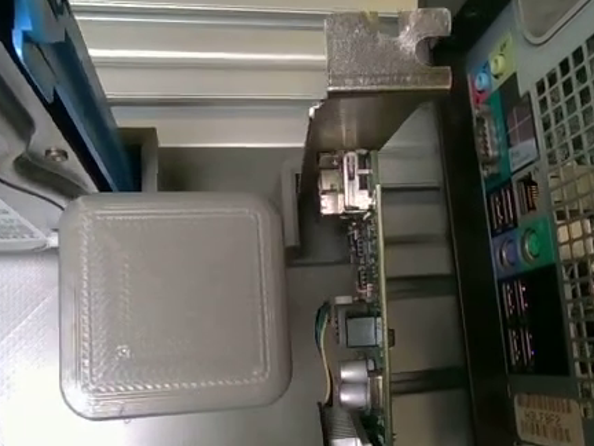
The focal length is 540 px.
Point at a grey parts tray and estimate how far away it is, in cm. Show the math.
Position in the image: (172, 304)
Edges: (61, 307), (285, 301)
Apparent span = sqrt((285 - 61)^2 + (307 - 301)^2) = 224 px
True span: about 2.7 cm
Distance = focal length * true span / apparent span = 540 * 2.7 / 224 = 6.5 cm
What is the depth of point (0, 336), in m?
0.190
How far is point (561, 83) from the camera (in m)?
0.168
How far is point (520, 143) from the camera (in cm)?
19.1
